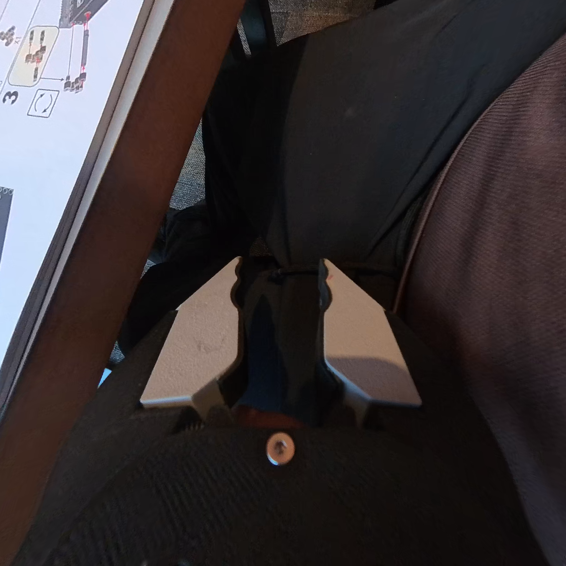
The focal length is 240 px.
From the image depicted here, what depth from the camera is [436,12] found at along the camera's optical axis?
0.521ft

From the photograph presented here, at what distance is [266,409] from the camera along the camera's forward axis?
16.8cm

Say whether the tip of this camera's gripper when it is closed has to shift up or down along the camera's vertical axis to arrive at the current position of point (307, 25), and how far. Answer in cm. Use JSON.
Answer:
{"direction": "up", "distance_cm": 93.9}

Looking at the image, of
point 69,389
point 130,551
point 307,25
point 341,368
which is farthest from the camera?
point 307,25

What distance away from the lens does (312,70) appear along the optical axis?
0.607ft

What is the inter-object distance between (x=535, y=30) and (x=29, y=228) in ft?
0.836

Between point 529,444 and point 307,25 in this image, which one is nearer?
point 529,444

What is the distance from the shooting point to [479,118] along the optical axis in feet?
0.430

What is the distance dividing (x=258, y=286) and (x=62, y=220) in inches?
5.03

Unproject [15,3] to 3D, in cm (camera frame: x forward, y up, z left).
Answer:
(10.2, 12.0, 11.5)

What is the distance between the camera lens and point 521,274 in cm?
8.6

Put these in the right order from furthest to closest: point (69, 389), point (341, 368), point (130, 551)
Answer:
point (69, 389) > point (341, 368) > point (130, 551)

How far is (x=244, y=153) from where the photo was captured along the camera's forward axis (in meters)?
0.208

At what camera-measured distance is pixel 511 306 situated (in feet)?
0.283

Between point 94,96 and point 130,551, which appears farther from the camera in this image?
point 94,96

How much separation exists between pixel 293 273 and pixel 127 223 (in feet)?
0.368

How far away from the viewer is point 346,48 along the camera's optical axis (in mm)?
178

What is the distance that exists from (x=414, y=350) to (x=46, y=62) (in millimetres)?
174

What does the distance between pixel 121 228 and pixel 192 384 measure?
0.066 metres

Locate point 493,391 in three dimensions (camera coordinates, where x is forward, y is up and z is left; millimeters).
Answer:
(87, -39, -77)

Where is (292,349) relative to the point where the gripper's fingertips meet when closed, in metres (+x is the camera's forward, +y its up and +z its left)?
(0.014, -0.062, -0.007)

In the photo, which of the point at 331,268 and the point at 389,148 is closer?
the point at 331,268

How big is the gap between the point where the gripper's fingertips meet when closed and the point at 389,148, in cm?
10.3

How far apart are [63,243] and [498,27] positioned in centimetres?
24.4

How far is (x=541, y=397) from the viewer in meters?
0.074

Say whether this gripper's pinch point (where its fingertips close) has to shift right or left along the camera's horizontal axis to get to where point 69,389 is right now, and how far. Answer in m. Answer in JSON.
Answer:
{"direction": "left", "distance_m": 0.081}

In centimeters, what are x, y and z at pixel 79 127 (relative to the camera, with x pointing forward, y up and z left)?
(8.4, 5.5, 7.2)
